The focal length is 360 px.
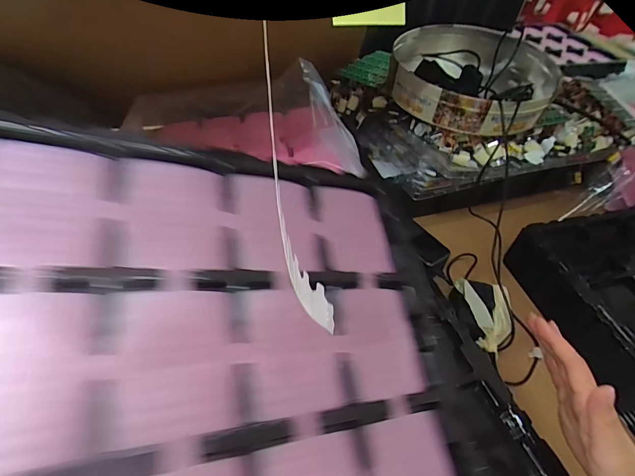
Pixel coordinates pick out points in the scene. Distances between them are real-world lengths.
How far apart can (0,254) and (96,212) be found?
57 mm

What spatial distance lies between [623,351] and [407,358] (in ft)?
1.07

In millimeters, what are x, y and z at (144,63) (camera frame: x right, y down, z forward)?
(-365, -367, 760)

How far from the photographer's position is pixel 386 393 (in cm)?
28.4

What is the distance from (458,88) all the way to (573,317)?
0.37 metres

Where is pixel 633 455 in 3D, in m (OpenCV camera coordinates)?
(0.243, 0.167, 0.278)

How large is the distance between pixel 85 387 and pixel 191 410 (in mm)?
60

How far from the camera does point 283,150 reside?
64.0cm

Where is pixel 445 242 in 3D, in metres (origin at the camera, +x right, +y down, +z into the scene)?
(0.232, 0.008, 0.652)

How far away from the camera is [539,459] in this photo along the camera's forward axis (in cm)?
33.9

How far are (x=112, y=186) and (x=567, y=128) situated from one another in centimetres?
71.9

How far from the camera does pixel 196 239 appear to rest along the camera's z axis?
0.27 m

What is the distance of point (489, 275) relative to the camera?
1.801ft

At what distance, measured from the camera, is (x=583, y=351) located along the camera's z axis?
1.631ft

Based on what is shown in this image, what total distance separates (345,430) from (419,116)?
0.48 meters

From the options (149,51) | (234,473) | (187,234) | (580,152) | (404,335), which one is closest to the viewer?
(234,473)

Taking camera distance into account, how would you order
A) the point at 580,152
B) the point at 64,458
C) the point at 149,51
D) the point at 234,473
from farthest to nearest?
1. the point at 149,51
2. the point at 580,152
3. the point at 234,473
4. the point at 64,458

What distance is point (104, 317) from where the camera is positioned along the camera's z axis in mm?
222

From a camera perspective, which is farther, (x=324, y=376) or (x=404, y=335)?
(x=404, y=335)

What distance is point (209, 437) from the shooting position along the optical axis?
0.22 m

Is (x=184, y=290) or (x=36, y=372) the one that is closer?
(x=36, y=372)

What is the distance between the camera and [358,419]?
0.874 feet
